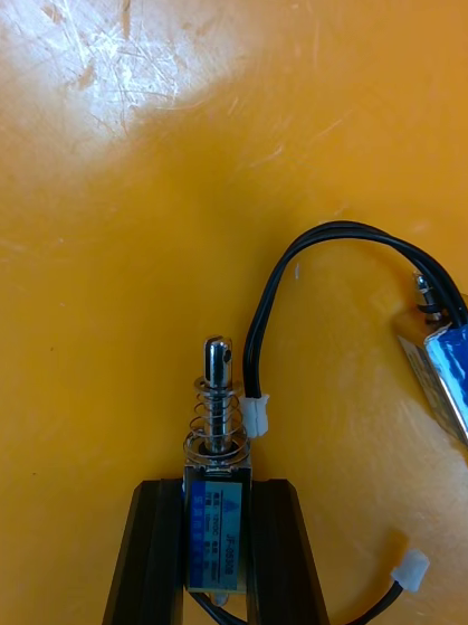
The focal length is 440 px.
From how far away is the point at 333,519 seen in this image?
11.1 centimetres

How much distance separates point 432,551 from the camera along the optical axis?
116 millimetres

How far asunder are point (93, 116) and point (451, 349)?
0.083 meters

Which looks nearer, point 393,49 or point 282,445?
point 393,49

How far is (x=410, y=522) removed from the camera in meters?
0.113

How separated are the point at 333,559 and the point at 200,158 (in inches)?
4.02

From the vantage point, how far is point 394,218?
0.303 feet

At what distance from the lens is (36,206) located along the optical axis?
0.085 m

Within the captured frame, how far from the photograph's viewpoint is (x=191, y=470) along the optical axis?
3.65 inches

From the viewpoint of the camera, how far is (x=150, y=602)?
72 mm

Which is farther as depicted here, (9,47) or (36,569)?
(36,569)

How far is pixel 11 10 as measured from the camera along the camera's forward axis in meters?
0.075

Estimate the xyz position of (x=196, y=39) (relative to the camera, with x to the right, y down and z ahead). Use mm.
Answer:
(-7, -51, 79)

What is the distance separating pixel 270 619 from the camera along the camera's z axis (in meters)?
0.069

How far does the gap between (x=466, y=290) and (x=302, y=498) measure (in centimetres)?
6.2

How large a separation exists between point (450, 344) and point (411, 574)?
6.8 centimetres

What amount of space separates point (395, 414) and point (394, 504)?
2.5 cm

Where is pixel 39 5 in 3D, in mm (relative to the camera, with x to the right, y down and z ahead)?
(-36, -56, 75)

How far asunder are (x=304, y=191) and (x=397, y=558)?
9.5 cm

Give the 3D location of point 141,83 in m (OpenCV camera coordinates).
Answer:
(-0.018, -0.044, 0.080)

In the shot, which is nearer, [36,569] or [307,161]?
[307,161]
